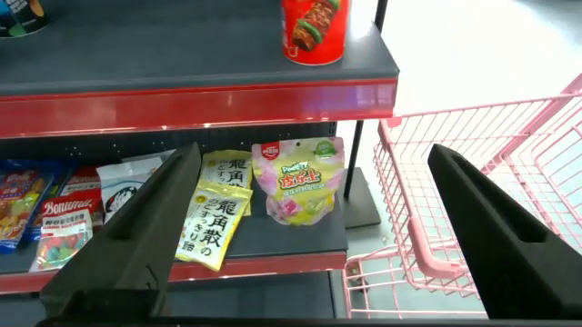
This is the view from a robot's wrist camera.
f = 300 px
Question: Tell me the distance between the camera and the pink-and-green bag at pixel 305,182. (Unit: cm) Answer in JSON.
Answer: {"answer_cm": 56.0}

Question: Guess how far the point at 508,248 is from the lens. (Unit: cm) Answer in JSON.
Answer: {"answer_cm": 7.8}

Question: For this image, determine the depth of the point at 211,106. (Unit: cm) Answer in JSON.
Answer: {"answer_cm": 28.9}

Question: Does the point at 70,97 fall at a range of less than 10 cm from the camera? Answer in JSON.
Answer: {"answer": false}

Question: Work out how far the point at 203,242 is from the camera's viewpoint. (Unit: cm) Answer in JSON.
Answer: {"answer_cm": 59.0}

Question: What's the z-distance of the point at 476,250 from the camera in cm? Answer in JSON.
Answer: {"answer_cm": 9.2}

